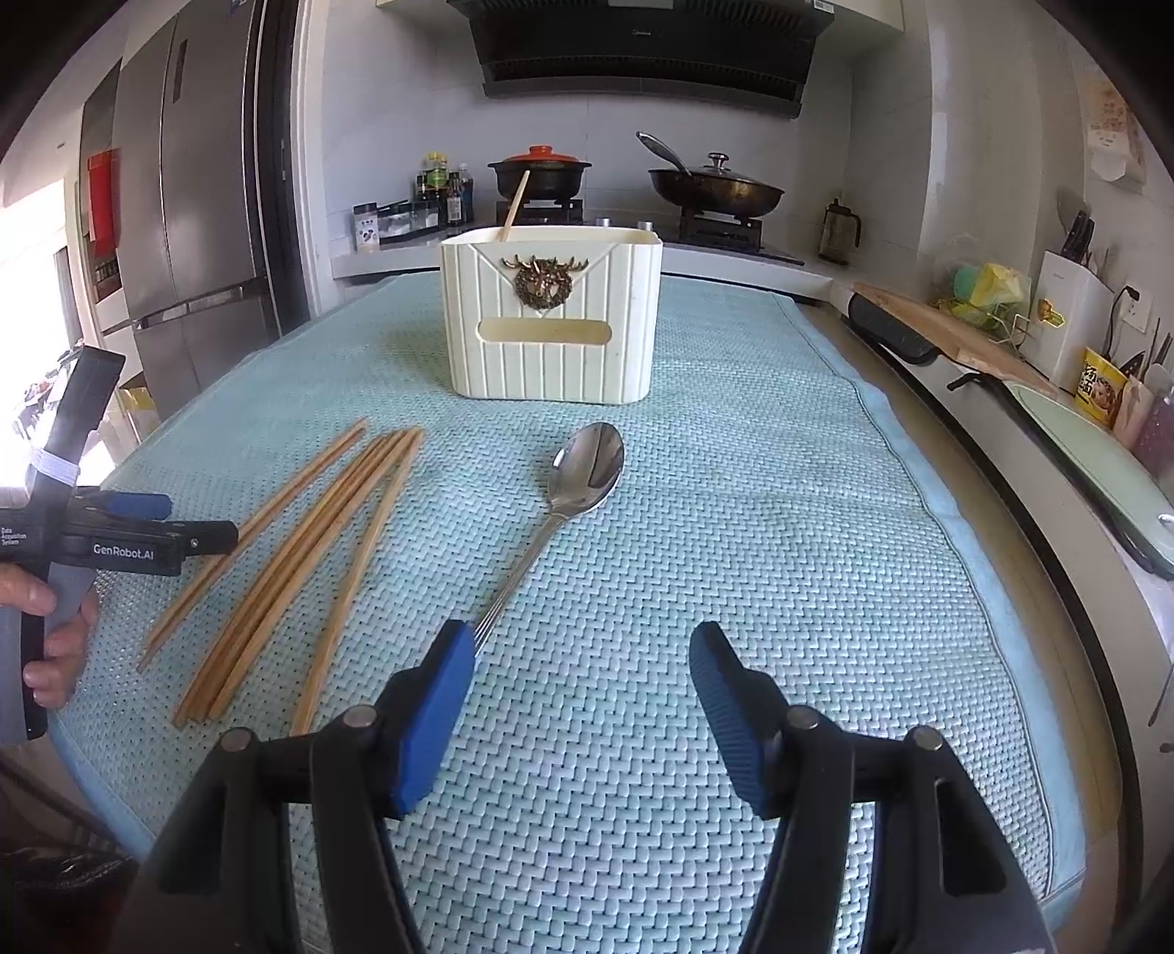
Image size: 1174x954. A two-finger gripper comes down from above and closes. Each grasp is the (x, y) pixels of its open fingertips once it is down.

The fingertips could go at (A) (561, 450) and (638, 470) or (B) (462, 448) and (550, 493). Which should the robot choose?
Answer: A

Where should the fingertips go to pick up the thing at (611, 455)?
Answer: [[544, 462], [632, 495]]

